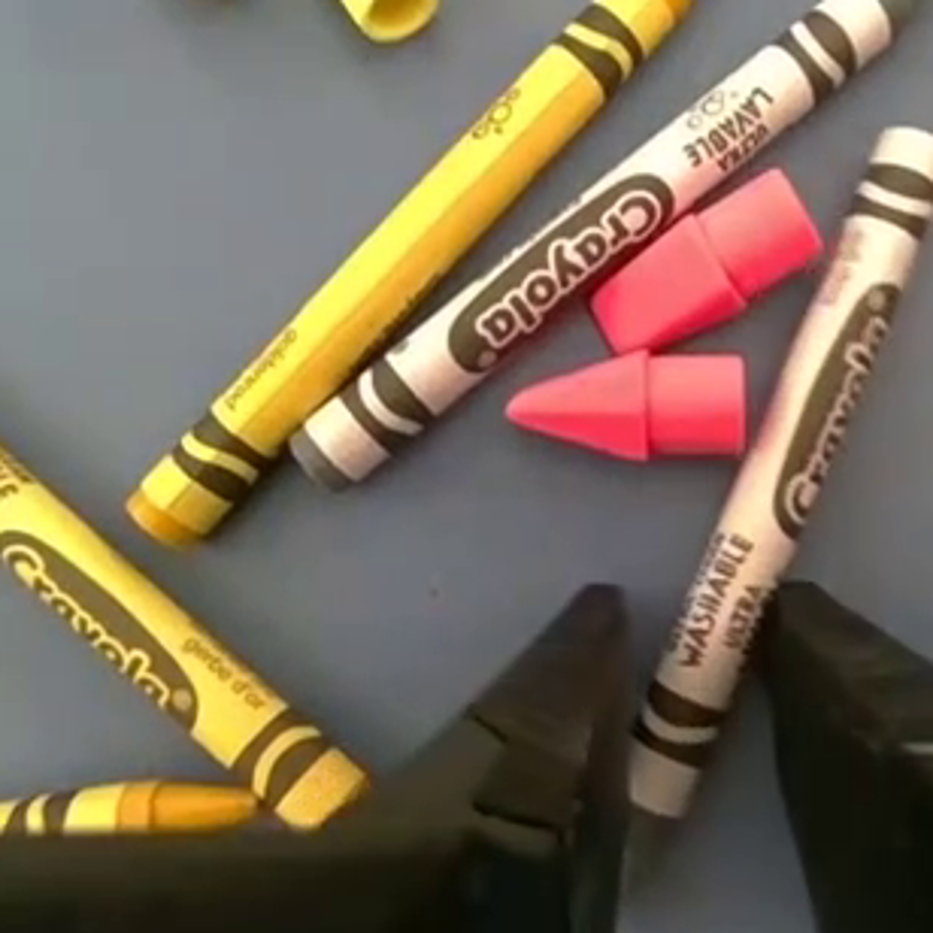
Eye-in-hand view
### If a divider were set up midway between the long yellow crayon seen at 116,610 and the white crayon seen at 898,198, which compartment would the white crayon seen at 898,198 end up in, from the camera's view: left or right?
right

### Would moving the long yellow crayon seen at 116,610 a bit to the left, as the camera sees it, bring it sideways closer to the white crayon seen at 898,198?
no

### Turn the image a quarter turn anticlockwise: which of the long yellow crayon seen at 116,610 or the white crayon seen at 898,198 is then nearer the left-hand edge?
the white crayon

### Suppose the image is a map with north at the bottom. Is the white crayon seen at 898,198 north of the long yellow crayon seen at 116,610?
no

